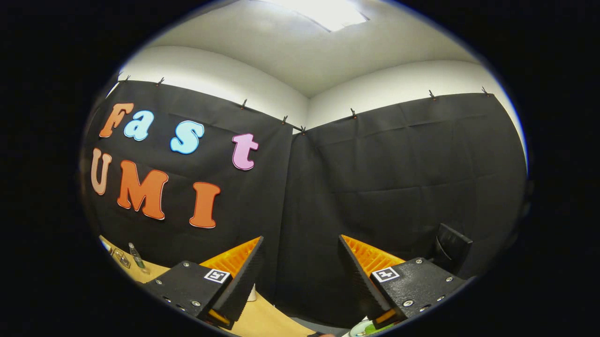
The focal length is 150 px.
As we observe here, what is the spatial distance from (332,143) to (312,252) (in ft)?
2.635

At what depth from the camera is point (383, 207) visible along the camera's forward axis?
59.9cm

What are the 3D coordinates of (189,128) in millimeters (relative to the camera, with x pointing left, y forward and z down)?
(642, 655, -290)

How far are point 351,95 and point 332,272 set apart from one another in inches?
76.84

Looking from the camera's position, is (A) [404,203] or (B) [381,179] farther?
(B) [381,179]

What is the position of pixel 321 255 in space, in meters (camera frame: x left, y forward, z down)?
(-0.123, 0.746, 0.555)

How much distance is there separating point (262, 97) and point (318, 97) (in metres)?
0.873

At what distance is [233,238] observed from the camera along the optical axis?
2.448 feet

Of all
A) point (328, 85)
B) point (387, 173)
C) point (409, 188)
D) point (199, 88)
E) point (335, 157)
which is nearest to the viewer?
point (409, 188)

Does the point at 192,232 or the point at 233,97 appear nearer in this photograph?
the point at 192,232

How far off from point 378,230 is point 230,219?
0.784 metres

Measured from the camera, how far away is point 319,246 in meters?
0.781

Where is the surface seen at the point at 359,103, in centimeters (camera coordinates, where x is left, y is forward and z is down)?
(-65.0, 140.3, -85.9)

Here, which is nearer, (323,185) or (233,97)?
(323,185)

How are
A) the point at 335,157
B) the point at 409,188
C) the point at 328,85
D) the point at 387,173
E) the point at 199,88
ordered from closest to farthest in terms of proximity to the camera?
1. the point at 409,188
2. the point at 387,173
3. the point at 335,157
4. the point at 199,88
5. the point at 328,85

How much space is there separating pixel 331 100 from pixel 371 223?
1811 mm

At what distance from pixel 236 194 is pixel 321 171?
55.6 centimetres

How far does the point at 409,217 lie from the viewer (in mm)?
488

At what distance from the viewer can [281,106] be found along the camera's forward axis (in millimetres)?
1888

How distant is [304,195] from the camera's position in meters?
0.998

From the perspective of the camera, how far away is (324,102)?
1898mm

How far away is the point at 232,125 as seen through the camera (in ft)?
2.782

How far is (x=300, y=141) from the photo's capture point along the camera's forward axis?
1185 millimetres
